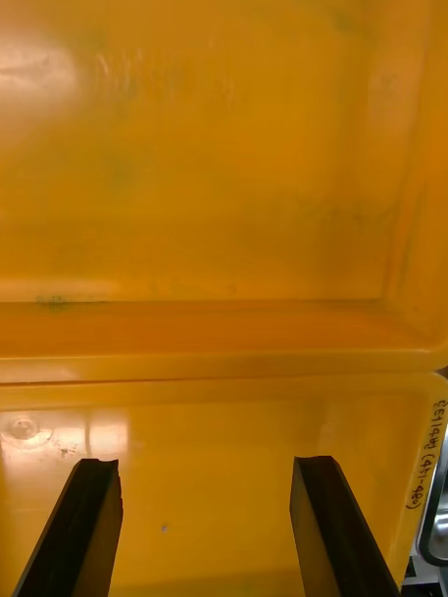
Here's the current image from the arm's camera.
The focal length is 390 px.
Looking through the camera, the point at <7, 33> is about 0.192 m away.
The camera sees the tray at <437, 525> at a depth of 0.350 m.
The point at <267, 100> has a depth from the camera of 0.223 m.
